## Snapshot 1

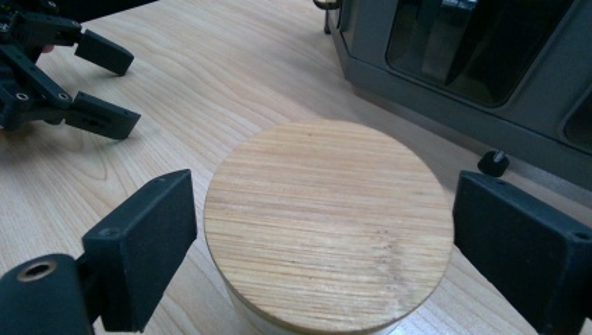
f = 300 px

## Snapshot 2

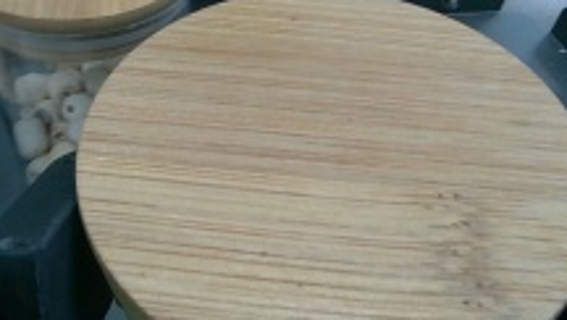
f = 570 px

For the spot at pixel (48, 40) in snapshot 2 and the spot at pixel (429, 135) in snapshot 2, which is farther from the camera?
spot at pixel (48, 40) in snapshot 2
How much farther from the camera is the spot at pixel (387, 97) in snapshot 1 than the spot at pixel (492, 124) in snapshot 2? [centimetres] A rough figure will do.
16
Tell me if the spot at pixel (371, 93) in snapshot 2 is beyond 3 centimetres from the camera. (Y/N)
Y
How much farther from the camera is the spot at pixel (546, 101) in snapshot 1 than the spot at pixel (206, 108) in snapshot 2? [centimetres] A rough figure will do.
9
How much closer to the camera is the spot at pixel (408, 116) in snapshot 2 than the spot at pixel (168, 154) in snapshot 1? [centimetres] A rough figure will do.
15
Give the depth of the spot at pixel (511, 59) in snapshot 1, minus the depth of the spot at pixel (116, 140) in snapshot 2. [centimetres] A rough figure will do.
10
